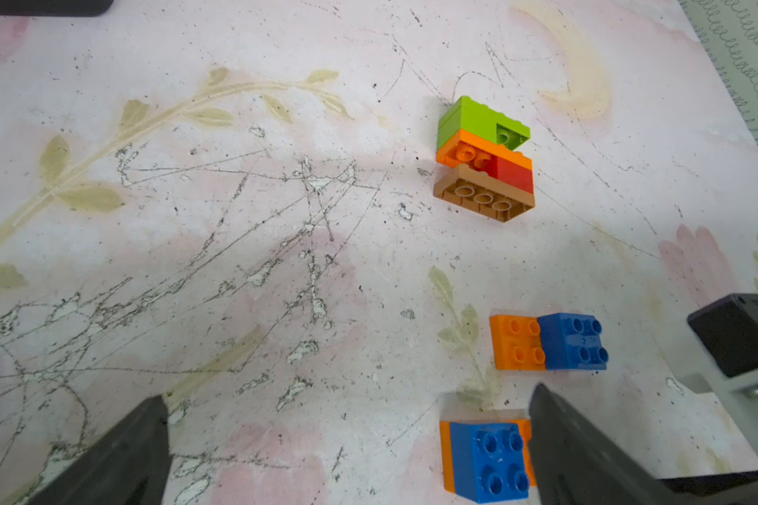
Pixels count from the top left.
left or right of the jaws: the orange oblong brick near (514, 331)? Right.
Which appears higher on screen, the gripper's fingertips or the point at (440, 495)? The gripper's fingertips.
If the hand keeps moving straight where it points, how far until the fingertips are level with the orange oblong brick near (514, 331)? 12.0cm.
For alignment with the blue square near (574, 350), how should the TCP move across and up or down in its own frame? Right 13.8cm; down 9.3cm.
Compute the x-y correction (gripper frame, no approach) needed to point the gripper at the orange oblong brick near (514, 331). Right 10.5cm; down 9.0cm.
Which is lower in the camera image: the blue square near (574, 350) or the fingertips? The fingertips.
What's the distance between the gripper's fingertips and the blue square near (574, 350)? 19.9cm.
